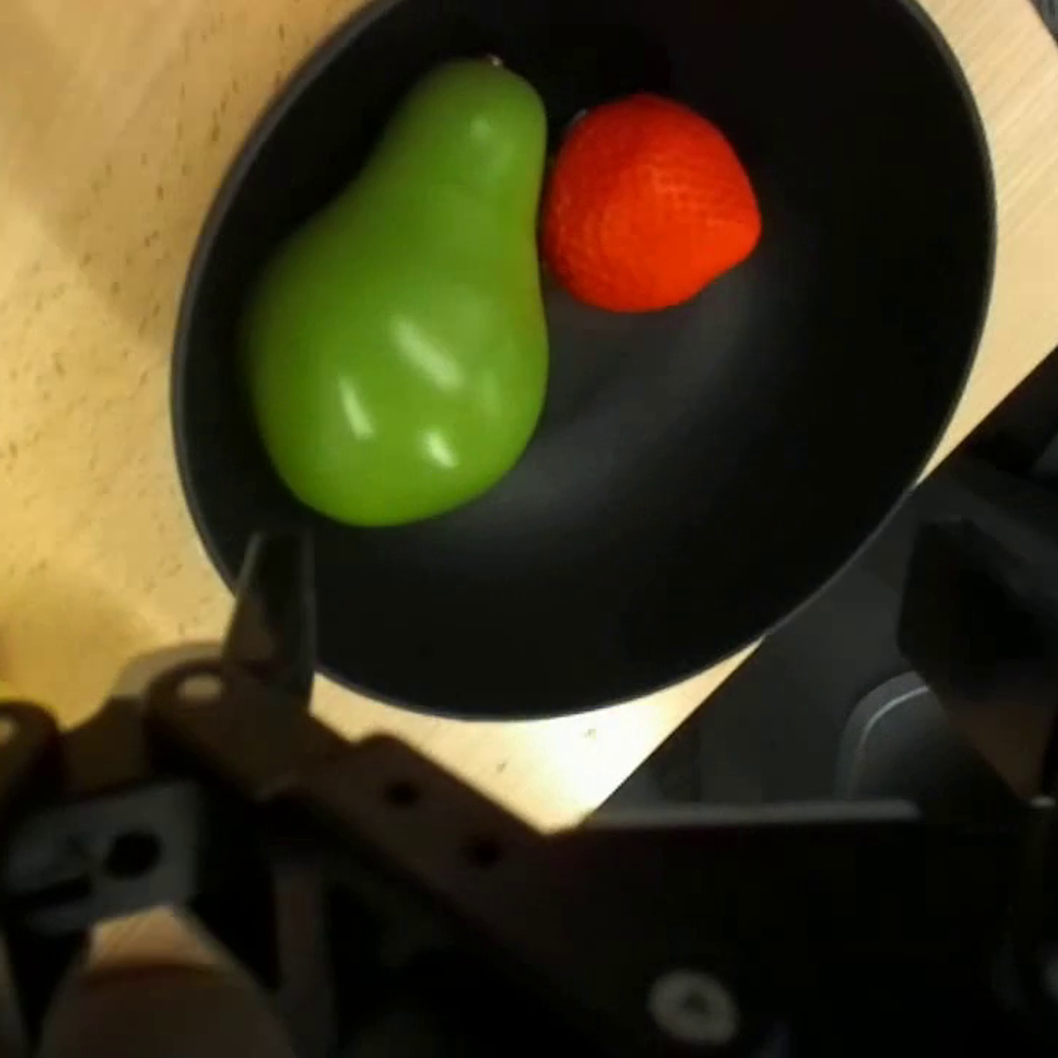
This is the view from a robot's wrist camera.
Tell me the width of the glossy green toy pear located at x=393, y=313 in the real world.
Something like 2.2 inches.

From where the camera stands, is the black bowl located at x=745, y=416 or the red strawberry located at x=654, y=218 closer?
Looks like the red strawberry.

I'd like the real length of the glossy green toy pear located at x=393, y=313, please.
About 3.2 inches, I think.

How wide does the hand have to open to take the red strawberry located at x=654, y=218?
1.7 inches or so.

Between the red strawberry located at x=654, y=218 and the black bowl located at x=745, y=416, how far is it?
Just about 3.2 inches.

